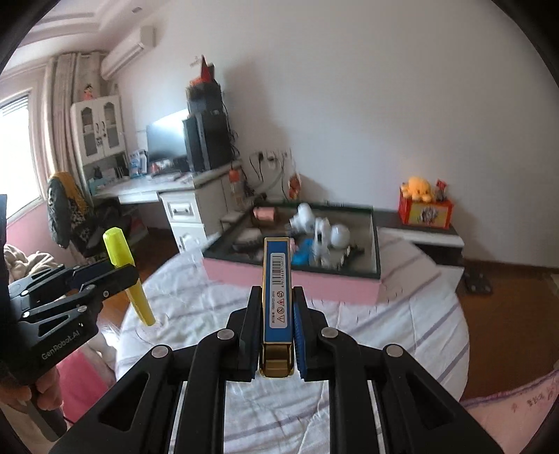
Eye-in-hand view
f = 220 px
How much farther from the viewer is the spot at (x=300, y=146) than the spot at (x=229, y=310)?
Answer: 976 mm
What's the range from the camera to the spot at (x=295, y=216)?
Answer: 498 mm
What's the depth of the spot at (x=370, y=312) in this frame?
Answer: 261 mm
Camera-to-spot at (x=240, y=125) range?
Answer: 1324 mm
